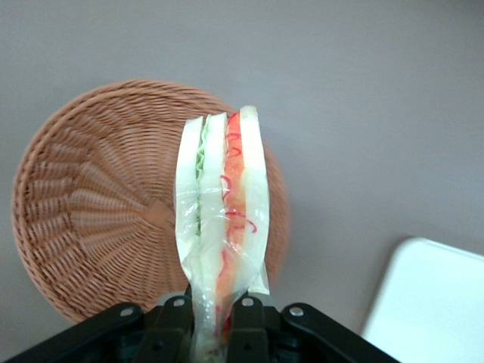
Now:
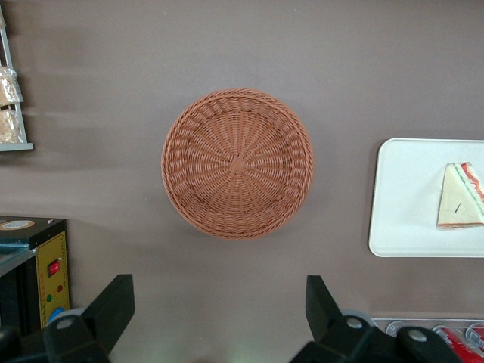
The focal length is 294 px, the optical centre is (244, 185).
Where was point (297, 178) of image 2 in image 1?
hidden
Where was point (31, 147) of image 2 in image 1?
out of view
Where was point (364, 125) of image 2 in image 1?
[383, 204]
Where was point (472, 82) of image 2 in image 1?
out of view
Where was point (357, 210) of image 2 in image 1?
hidden
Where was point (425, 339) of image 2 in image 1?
on the gripper
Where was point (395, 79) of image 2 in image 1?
[451, 146]
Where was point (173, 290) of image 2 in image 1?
out of view
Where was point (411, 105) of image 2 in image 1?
[465, 194]
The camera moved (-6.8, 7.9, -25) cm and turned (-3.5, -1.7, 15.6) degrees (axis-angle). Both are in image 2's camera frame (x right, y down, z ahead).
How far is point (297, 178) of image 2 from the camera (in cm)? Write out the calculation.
Same point in image 1: hidden, so can't triangulate
Depth by eye ≈ 58.8 cm
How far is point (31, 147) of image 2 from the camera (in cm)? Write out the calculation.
Same point in image 1: out of view, so can't triangulate
Depth by eye ≈ 58.3 cm
